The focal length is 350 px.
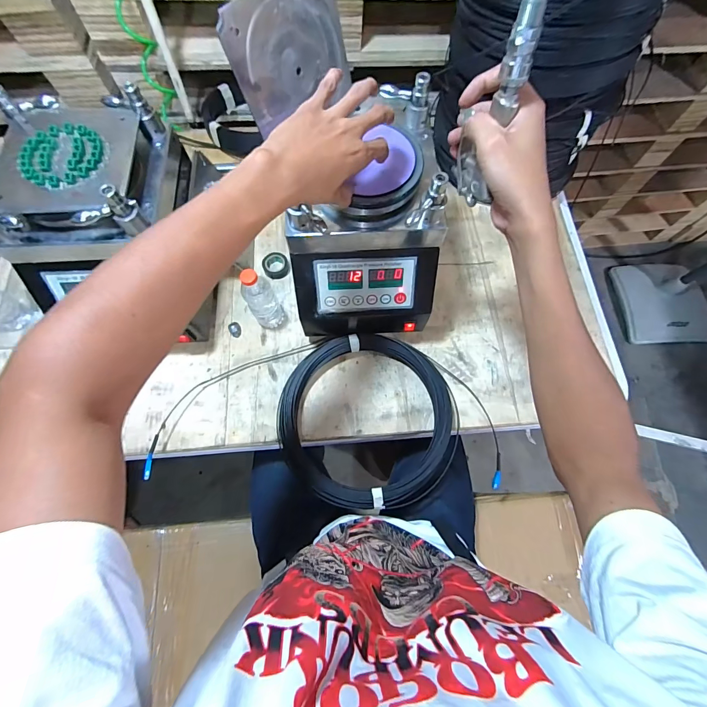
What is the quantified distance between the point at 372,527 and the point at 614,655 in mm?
336

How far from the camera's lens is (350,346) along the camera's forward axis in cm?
63.4

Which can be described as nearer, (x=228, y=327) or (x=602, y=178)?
(x=228, y=327)

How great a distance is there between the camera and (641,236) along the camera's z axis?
5.319 feet

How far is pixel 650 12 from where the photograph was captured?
0.506 m

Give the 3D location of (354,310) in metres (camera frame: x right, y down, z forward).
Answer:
(0.001, -0.069, 0.568)

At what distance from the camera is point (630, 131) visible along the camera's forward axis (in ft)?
3.687

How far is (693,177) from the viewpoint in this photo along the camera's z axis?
1.340 metres

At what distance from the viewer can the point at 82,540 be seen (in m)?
0.177

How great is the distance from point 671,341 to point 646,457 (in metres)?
0.508

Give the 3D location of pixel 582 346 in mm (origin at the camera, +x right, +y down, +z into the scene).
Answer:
(215, -6, 329)

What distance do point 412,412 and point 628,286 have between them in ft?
4.920

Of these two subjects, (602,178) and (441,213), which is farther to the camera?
(602,178)

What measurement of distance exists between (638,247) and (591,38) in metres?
1.529

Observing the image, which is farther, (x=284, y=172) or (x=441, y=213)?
(x=441, y=213)

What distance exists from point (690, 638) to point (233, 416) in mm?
593

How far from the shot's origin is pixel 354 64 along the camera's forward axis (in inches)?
32.58

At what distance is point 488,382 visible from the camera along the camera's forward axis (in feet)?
2.129

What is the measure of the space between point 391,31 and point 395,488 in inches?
41.83

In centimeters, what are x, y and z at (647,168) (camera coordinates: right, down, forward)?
(98.7, -62.1, 117.5)

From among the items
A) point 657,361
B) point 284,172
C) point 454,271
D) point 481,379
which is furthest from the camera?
point 657,361

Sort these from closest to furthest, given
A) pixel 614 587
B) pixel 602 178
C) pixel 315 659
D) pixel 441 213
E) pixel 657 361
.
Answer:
pixel 315 659, pixel 614 587, pixel 441 213, pixel 602 178, pixel 657 361

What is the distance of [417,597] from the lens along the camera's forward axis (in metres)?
0.340
